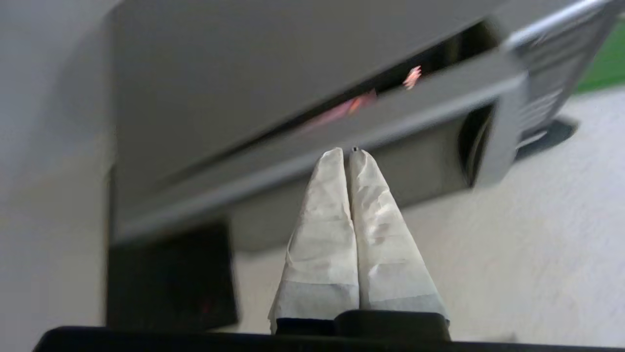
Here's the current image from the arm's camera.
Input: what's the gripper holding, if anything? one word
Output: Nothing
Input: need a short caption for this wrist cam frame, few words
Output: Closed gripper near blurry grey furniture
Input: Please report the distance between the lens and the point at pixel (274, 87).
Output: 0.276 meters
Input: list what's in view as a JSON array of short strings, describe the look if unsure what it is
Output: ["pale gripper fingers with dark base", "large grey box-like object with a dark gap", "small pinkish-red item in the gap", "black panel-like object", "green patch at the right edge", "pale floor-like surface"]
